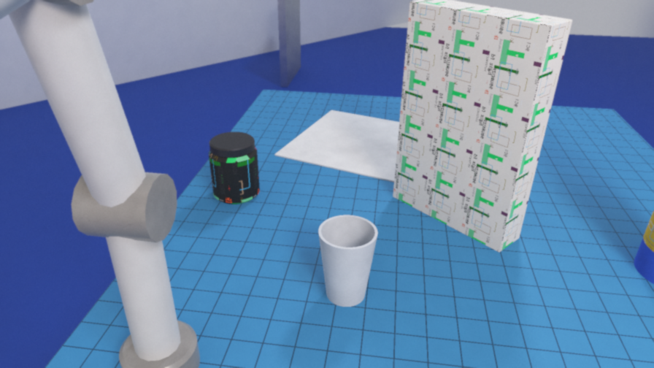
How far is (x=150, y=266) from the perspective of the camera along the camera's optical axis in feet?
1.379

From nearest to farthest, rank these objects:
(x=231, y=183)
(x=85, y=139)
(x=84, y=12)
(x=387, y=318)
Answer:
(x=84, y=12)
(x=85, y=139)
(x=387, y=318)
(x=231, y=183)

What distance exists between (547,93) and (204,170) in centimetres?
56.6

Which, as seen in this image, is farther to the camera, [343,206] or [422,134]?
[343,206]

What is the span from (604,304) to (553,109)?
68.0 cm

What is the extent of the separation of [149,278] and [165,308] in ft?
0.136

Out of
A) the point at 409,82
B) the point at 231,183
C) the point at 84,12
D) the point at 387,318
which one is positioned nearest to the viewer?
the point at 84,12

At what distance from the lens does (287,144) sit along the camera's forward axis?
3.189 feet

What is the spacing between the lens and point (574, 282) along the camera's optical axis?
62.4 centimetres

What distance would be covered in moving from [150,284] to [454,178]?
0.436 meters

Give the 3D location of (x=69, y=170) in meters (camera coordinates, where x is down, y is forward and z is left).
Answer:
(-0.063, 2.304, 1.199)

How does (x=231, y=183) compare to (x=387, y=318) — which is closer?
(x=387, y=318)

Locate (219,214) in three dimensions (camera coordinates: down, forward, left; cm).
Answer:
(4.6, 75.5, 16.4)

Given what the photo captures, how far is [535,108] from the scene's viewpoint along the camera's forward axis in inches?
22.88

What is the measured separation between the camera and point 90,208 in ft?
1.254

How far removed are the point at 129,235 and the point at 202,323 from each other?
0.205m

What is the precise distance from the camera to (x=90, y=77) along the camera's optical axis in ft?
1.033

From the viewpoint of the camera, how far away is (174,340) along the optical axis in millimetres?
474

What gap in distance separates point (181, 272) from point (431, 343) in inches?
12.66

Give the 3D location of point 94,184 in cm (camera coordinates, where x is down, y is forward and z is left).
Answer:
(0.0, 36.6, 17.2)

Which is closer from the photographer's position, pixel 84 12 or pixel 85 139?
pixel 84 12

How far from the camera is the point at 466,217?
70.0 cm

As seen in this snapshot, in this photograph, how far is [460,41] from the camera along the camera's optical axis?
2.025 ft
